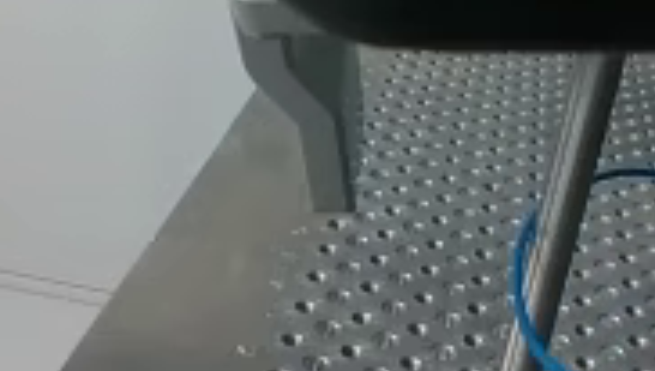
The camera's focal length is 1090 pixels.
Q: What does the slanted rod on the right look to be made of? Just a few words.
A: Metal, probably steel.
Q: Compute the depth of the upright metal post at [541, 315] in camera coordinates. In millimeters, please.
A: 282 millimetres.
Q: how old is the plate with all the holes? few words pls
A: Can't tell from a photo.
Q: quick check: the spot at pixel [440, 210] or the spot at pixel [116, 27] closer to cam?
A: The spot at pixel [440, 210].
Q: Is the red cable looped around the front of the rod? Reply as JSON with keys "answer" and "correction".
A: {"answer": null, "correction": "The cable by the rod is blue, not red."}
